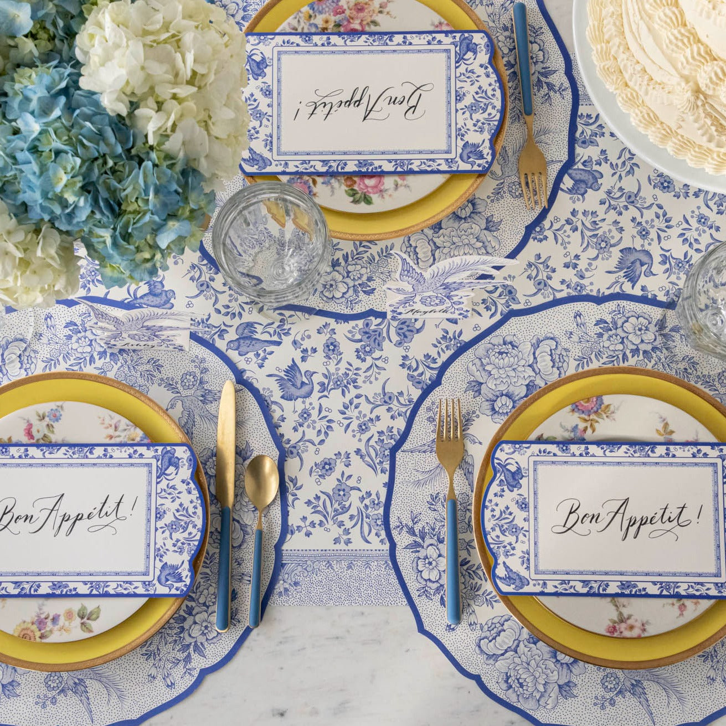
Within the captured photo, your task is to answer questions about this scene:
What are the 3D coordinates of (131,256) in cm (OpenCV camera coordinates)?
(-21, -10, 58)

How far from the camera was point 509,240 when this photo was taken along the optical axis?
92cm

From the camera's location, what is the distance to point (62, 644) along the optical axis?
827 mm

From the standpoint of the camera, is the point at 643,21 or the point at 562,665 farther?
the point at 562,665

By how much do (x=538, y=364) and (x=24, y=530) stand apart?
73cm

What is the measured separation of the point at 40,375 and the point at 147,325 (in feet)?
0.52

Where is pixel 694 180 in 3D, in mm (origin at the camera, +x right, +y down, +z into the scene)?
(367, -201, 695)

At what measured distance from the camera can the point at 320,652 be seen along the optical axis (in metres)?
0.87

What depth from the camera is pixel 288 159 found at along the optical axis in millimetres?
871

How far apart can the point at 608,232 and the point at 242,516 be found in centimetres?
66

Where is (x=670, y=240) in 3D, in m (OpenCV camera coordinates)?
(0.44, -0.18, 0.91)

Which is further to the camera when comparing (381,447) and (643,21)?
(381,447)

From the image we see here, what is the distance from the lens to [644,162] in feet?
3.01

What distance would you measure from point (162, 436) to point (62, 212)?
40cm

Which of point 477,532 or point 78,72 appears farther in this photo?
point 477,532

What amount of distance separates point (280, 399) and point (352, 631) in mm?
338

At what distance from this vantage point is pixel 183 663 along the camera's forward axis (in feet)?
2.82

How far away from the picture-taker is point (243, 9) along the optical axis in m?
0.94

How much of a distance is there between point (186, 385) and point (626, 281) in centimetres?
65

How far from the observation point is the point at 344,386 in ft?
2.97

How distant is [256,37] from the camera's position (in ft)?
2.88
